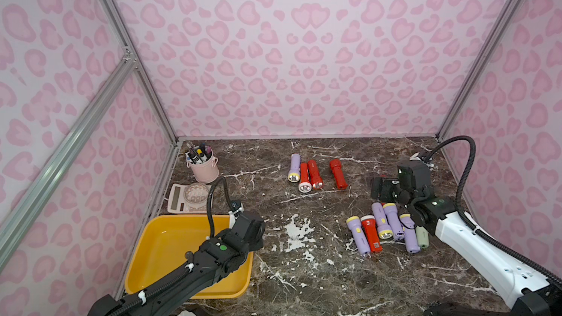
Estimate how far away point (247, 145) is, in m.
1.21
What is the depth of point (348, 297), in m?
0.82
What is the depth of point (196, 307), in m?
0.68
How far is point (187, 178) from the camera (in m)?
1.10
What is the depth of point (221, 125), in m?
1.23
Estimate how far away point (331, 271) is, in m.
0.87
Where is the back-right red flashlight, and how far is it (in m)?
(335, 164), 1.099 m
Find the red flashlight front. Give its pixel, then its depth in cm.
(370, 228), 92.9 cm
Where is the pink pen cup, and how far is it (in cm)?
(206, 172), 105.6 cm
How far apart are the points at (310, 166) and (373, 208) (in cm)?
27.9
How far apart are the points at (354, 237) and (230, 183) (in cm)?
50.1
